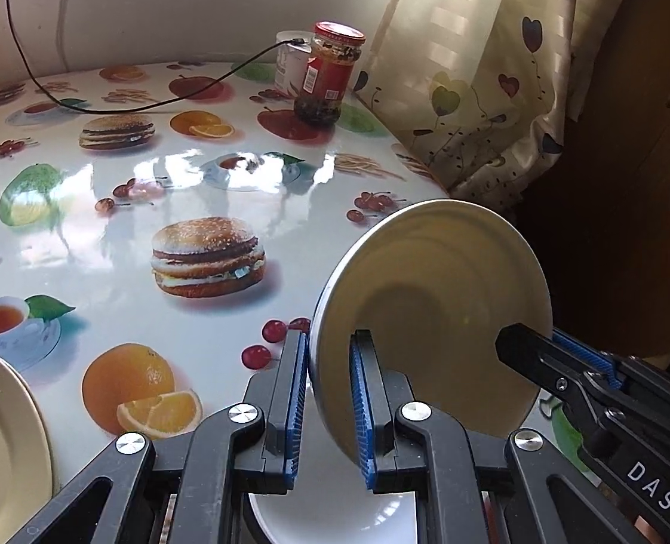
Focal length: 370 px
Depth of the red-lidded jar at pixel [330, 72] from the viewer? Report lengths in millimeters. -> The camera is 405 mm from the red-lidded jar at pixel [330, 72].
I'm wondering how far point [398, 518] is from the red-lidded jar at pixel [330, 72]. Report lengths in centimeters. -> Best guess: 45.2 cm.
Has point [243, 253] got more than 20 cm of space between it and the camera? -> yes
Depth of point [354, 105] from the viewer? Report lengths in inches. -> Depth: 21.4 in.
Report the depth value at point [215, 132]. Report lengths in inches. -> 15.5 in from the camera.
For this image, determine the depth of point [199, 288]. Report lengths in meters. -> It's 0.264 m away.
